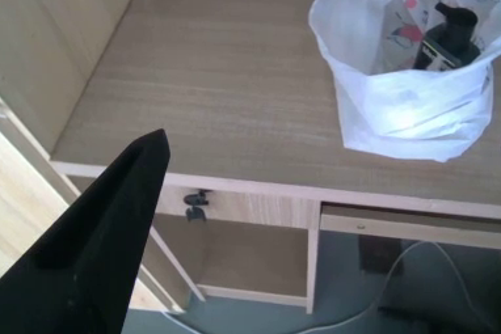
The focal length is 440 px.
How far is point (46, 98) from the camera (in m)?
0.48
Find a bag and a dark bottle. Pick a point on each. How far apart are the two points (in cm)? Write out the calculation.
Bag: pixel (415, 113), depth ≈ 43.8 cm
Dark bottle: pixel (449, 51), depth ≈ 45.6 cm
Difference across the image ≈ 7.8 cm
Depth difference = 45.6 - 43.8 = 1.8 cm
Total distance = sqrt(difference across the image^2 + depth difference^2) = sqrt(7.8^2 + 1.8^2) = 8.0 cm
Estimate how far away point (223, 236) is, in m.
1.07
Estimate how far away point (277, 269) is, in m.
1.02
